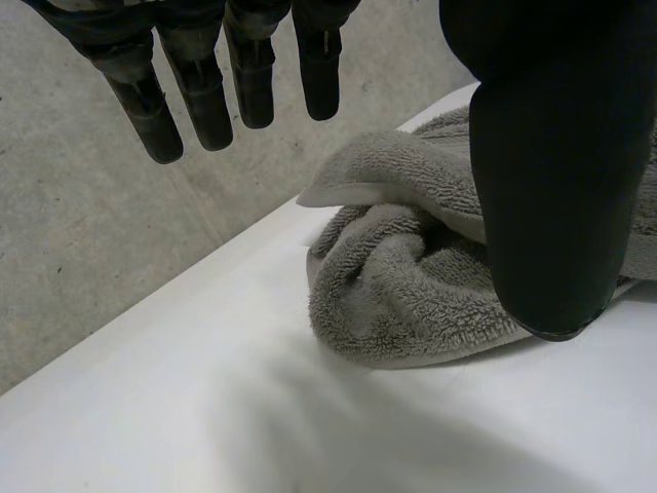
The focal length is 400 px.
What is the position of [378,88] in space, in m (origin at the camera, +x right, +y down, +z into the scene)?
(0.100, -0.331, 0.825)

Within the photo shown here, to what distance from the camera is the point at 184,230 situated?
642 mm

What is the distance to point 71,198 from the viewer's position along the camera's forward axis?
55.7 cm

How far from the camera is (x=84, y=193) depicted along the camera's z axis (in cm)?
56.5

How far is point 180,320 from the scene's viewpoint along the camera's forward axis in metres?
0.502

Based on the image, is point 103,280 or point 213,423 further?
point 103,280

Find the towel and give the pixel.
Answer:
(411, 278)

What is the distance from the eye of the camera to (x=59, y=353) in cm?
56.0

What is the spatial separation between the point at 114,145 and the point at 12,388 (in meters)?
0.354

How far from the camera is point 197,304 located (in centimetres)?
52.4

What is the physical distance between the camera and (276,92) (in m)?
0.709

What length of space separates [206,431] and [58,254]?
0.388m

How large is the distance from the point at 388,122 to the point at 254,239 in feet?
1.326

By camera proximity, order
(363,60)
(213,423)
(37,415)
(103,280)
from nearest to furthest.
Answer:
(213,423)
(37,415)
(103,280)
(363,60)

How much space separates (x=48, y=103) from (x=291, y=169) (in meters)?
0.369

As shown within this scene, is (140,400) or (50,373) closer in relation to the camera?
(140,400)

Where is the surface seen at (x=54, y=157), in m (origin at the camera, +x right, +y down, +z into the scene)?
(-0.374, -0.126, 0.544)

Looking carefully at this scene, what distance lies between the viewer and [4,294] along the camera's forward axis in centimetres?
52.6
